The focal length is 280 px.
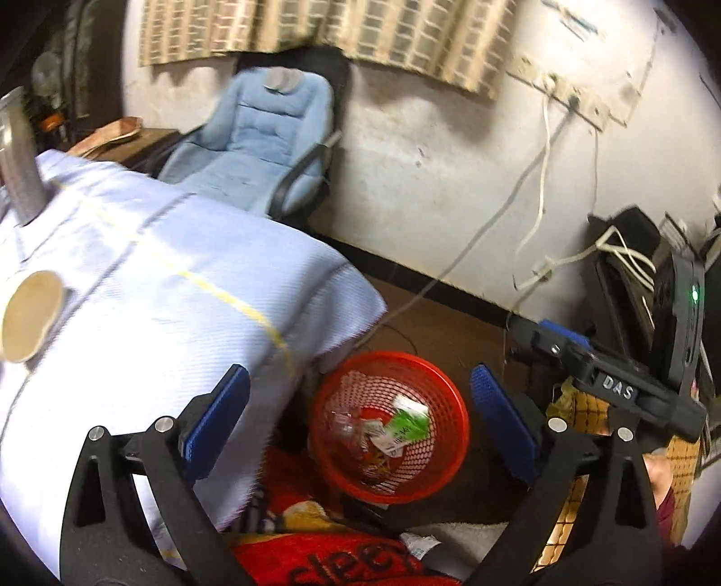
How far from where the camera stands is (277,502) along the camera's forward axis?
0.830ft

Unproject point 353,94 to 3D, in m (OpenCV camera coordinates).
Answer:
(-0.023, -0.614, 0.723)

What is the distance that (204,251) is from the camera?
0.577 feet

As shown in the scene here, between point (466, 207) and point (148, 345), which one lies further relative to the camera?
point (466, 207)

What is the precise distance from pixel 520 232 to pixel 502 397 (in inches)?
37.83

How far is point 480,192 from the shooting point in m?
0.825

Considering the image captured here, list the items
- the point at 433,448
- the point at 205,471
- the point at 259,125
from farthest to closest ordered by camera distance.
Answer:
the point at 259,125 > the point at 433,448 > the point at 205,471

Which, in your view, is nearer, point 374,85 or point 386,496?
point 386,496

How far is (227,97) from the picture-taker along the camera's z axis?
690 mm

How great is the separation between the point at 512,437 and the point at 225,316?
0.153 meters

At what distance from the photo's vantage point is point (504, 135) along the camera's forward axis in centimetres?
66.2

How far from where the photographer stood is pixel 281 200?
21.94 inches

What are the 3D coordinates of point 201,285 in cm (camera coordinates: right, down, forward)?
(-10.3, -0.2, 15.8)

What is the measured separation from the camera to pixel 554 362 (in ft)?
0.472

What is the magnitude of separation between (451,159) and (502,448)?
0.880 metres

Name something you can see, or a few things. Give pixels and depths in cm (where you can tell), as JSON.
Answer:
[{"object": "red printed cloth", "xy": [315, 563]}, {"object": "light blue cloth", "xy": [157, 293], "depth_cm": 14.8}, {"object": "metal tin", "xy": [17, 157]}, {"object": "round beige disc", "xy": [32, 315]}, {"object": "red mesh basket", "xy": [435, 464]}]

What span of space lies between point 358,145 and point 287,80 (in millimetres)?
331

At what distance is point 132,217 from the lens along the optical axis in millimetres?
185
